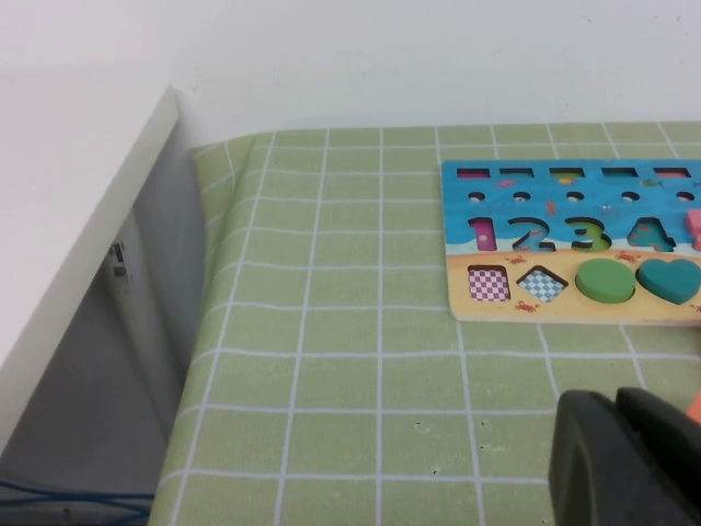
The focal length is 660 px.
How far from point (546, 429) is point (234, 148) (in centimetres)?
38.6

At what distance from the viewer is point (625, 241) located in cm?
44.4

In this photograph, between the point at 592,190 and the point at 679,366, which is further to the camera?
the point at 592,190

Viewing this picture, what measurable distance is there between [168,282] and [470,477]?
1.595 ft

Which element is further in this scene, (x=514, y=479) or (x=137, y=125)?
(x=137, y=125)

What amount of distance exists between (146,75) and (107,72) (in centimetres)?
3.6

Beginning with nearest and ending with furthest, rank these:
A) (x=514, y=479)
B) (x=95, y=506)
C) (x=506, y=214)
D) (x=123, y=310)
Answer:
(x=514, y=479) → (x=506, y=214) → (x=123, y=310) → (x=95, y=506)

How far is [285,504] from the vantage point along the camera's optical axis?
0.308m

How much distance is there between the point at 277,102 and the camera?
1.945 ft

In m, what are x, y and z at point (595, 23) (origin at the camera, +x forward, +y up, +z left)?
(0.537, 0.196, -0.193)

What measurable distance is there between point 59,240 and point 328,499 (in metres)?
0.242

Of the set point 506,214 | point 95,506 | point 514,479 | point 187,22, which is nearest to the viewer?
point 514,479

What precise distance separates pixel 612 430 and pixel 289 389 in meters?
0.278

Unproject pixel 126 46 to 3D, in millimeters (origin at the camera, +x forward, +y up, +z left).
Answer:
(582, 193, 196)

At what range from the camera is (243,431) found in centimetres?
34.1

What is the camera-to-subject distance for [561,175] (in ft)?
1.686

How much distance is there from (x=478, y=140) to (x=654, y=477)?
505 mm

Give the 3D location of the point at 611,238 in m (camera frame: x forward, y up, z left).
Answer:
(0.444, 0.021, -0.171)

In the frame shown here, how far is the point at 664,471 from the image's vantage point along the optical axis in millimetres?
92

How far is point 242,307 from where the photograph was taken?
413mm

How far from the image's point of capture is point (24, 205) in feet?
1.496

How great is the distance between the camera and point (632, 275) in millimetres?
410

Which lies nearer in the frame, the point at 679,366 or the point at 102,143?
the point at 679,366
